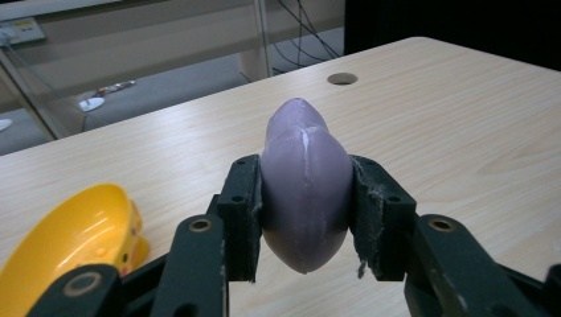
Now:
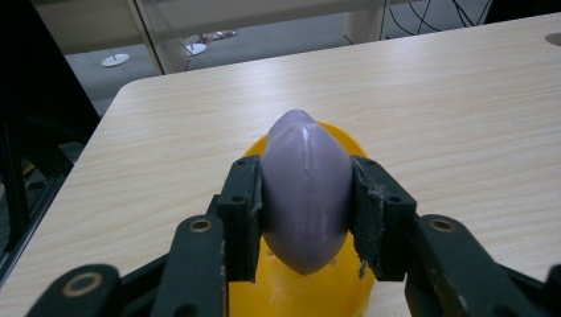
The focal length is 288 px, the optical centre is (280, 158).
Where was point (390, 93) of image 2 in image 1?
[209, 139]
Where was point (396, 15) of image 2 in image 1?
[282, 50]
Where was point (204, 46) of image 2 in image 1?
[101, 100]
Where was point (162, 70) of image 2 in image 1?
[51, 134]
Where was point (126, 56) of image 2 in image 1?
[7, 121]
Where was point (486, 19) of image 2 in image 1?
[344, 50]
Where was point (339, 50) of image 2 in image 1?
[180, 107]
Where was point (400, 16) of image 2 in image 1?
[286, 51]
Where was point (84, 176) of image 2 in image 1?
out of view
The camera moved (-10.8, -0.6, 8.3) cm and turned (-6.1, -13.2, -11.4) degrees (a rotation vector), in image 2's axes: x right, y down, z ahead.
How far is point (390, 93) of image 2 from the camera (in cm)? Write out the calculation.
In image 1: (209, 139)
Lens distortion: small
Corrected for the turn = (209, 139) rotated by (6.1, 13.2, 11.4) degrees = (284, 102)
Disparity in x = 284 - 390 = -106 px
Pixels from centre = 284 - 280 = 4 px
Depth = (focal length × move right - pixels from centre × move ahead) / disparity = (288 × (-10.8) - 4 × 8.3) / (-106) = (-3110.4 - 33.2) / (-106) = -3143.6 / (-106) = 29.7 cm
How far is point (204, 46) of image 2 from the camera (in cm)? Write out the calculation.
In image 1: (101, 100)
Lens distortion: small
Corrected for the turn = (101, 100) rotated by (6.1, 13.2, 11.4) degrees = (195, 49)
Disparity in x = 195 - 204 = -9 px, too small to triangulate
Depth by eye ≈ 242.4 cm
